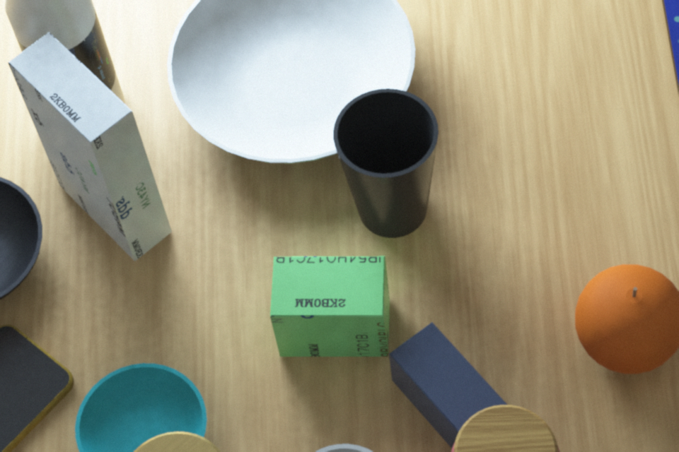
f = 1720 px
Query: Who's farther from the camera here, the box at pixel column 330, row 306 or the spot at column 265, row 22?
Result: The spot at column 265, row 22.
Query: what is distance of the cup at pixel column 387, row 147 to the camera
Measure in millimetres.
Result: 1240 mm.
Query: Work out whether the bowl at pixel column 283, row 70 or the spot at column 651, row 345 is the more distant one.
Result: The bowl at pixel column 283, row 70.
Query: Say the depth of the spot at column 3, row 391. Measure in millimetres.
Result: 1206 mm.
